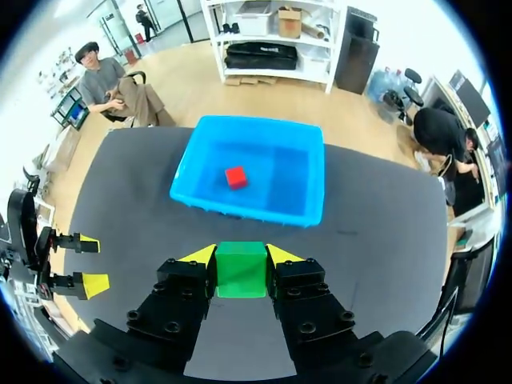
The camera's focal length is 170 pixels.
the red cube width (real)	3.3 centimeters.
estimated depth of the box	31.7 centimeters.
